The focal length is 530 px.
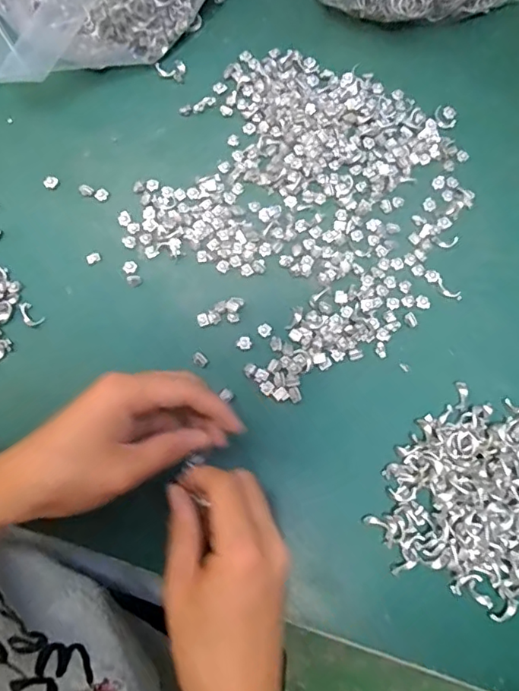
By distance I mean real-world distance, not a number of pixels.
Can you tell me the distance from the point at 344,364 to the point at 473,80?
270 millimetres

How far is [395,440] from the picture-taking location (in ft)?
1.194

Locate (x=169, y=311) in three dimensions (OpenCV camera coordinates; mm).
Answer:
(-66, -26, 380)

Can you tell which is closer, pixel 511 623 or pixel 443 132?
pixel 511 623

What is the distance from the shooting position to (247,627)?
264 millimetres

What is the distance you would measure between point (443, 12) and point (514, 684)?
0.487 m

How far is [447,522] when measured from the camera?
34.9 centimetres

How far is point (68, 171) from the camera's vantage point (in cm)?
40.2

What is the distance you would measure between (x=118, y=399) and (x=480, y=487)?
0.768 feet

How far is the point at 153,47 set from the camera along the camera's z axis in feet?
1.345

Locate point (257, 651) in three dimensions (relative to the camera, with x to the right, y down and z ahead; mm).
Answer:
(-1, 144, 266)

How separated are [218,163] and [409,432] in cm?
24.4

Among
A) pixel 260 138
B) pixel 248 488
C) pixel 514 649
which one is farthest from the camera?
pixel 260 138

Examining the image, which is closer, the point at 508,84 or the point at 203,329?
the point at 203,329

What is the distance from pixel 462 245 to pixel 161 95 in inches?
10.47

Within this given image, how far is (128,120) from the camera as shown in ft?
1.352

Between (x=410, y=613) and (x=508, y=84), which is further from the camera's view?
(x=508, y=84)

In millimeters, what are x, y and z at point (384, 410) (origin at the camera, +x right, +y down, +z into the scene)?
(85, 42, 369)

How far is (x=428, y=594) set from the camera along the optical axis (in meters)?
0.344

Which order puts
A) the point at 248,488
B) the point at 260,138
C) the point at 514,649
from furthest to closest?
the point at 260,138 > the point at 514,649 > the point at 248,488

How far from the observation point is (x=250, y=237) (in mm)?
389

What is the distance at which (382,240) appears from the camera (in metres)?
0.392

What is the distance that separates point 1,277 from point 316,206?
0.238m
